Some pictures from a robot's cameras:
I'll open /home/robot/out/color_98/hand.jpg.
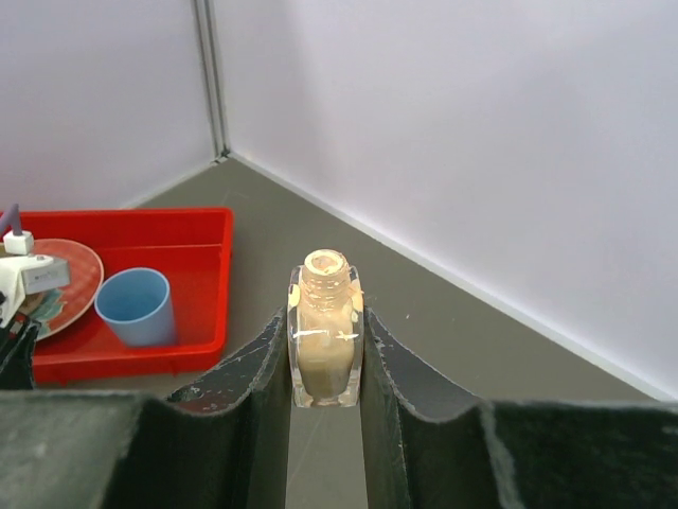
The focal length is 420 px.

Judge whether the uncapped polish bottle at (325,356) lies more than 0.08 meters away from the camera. yes
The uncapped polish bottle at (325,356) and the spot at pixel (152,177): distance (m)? 0.937 meters
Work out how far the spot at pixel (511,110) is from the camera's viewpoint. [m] 0.572 meters
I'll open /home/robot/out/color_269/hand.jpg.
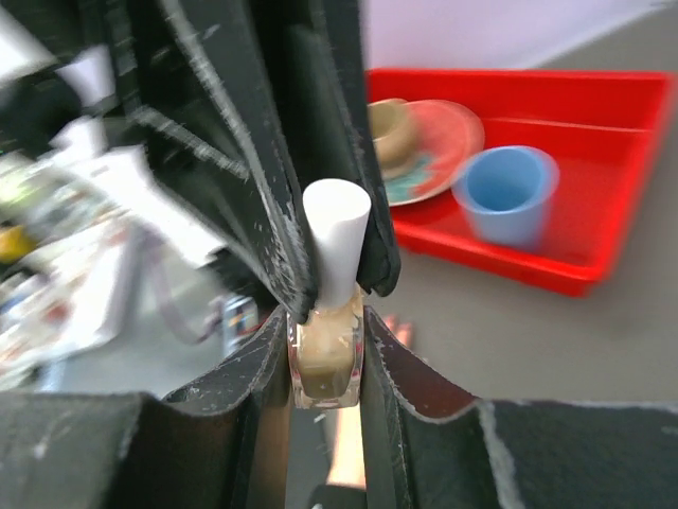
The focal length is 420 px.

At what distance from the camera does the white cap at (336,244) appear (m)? 0.092 meters
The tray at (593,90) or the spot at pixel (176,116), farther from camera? the tray at (593,90)
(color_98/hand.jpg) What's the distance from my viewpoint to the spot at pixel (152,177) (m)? 0.925 meters
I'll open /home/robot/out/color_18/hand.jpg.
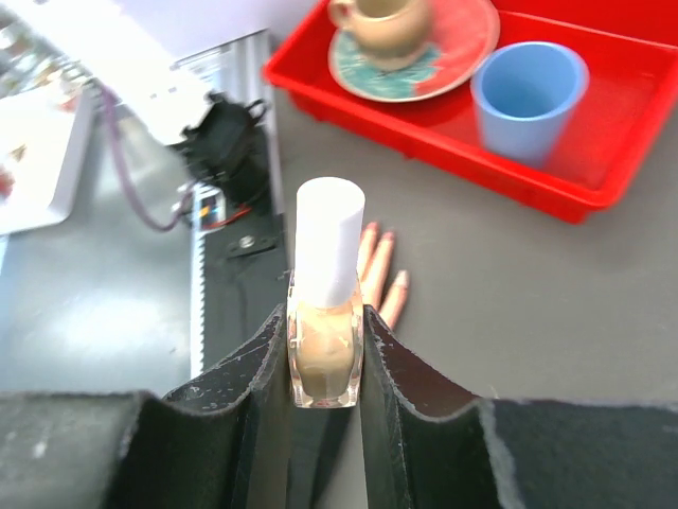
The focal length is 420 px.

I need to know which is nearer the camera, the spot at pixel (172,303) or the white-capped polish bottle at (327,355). the white-capped polish bottle at (327,355)
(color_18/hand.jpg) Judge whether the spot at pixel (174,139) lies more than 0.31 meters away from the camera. yes
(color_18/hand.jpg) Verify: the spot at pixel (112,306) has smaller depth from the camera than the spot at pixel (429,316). no
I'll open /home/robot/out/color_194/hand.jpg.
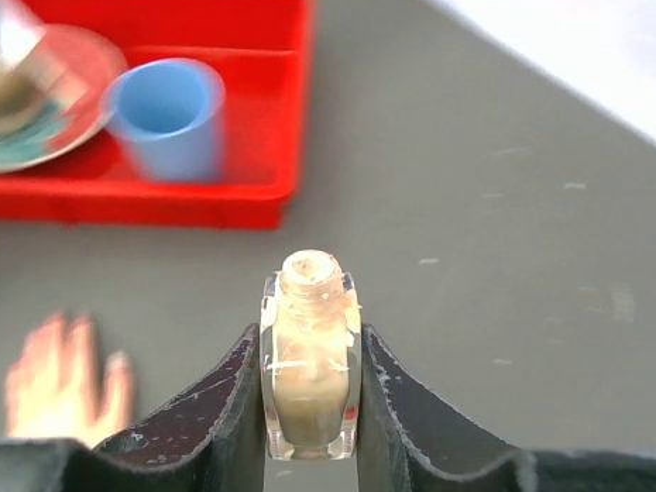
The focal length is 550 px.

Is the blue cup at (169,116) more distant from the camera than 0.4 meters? yes
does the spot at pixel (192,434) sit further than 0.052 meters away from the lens yes
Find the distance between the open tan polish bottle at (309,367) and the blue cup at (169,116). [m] 0.442 meters
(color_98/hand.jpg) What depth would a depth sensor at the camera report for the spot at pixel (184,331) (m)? 0.636 meters
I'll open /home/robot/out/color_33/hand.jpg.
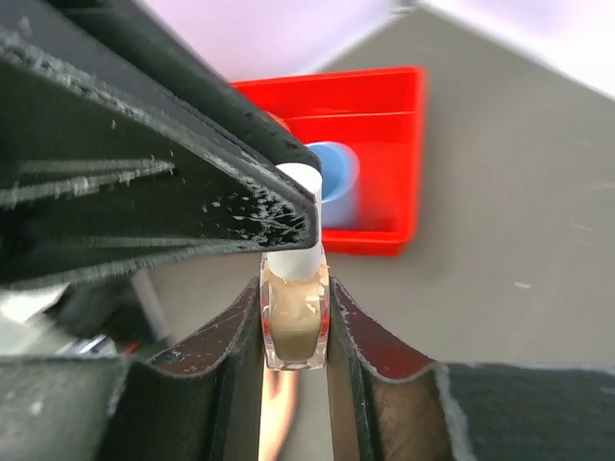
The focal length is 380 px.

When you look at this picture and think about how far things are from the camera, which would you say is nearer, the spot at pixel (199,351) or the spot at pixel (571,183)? the spot at pixel (199,351)
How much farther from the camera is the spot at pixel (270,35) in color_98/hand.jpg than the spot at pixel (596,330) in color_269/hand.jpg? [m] 0.334 meters
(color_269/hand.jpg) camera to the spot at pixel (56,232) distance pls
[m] 0.893 meters
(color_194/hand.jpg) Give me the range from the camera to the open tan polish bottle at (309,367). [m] 0.108 meters
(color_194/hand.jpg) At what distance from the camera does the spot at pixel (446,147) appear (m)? 0.604 meters
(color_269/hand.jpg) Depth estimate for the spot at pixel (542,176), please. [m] 0.399 meters
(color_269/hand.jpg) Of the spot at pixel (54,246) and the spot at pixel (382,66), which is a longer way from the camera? the spot at pixel (54,246)
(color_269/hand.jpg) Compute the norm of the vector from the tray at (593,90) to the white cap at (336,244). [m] 0.574 meters
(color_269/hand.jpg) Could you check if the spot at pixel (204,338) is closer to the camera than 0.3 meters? no
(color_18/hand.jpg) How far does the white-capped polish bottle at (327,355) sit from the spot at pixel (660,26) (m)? 0.589 meters
